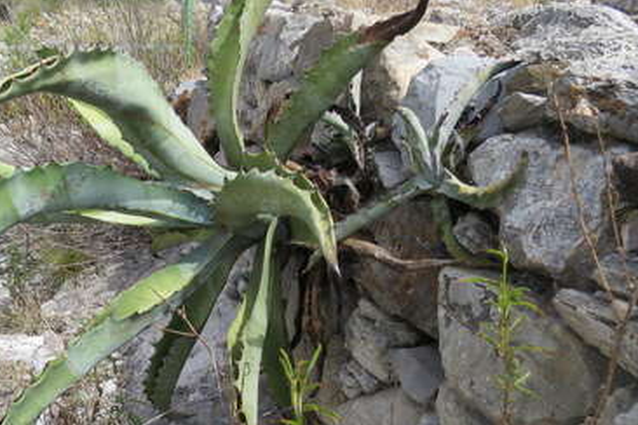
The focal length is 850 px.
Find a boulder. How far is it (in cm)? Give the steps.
Location: (534, 361)
Endpoints: (440, 298), (583, 417)
Apparent size = √((583 - 440)² + (417 - 298)²) = 186 px
Real size ≈ 33.1 cm
Distance = focal length × real size / apparent size = 850 × 33.1 / 186 = 151.3 cm
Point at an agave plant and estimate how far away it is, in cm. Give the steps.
Location: (433, 168)
Endpoints: (342, 239), (516, 63)
Apparent size = √((516 - 342)² + (239 - 63)²) = 247 px
Real size ≈ 51.4 cm
Distance = focal length × real size / apparent size = 850 × 51.4 / 247 = 176.9 cm
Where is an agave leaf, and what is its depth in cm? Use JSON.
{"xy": [112, 100], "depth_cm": 175.2}
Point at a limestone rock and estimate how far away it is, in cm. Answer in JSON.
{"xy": [626, 75], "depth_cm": 159.1}
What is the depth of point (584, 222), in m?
1.486
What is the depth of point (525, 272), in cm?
159.3
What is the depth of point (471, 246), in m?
1.685
